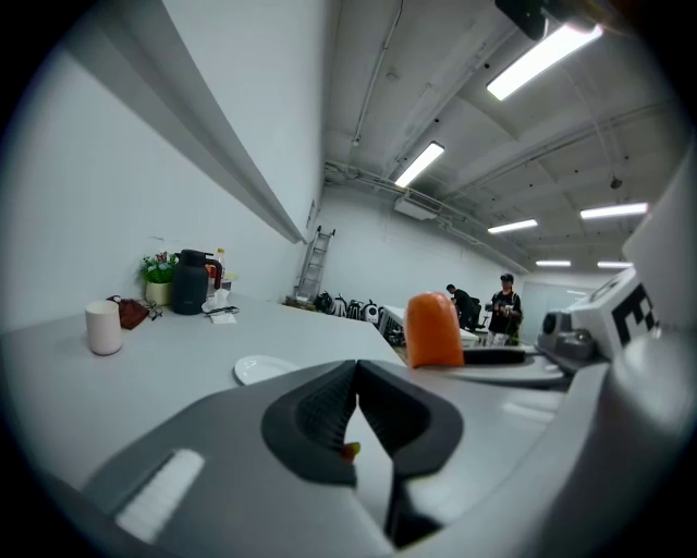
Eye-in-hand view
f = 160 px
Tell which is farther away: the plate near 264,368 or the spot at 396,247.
The spot at 396,247
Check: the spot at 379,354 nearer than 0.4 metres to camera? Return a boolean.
False
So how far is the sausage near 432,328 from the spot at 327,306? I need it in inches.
About 121.8 inches
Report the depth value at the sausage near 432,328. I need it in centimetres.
About 11.4 centimetres
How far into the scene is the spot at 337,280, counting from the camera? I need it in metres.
About 3.672 metres
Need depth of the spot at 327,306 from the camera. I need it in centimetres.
About 312.2 centimetres
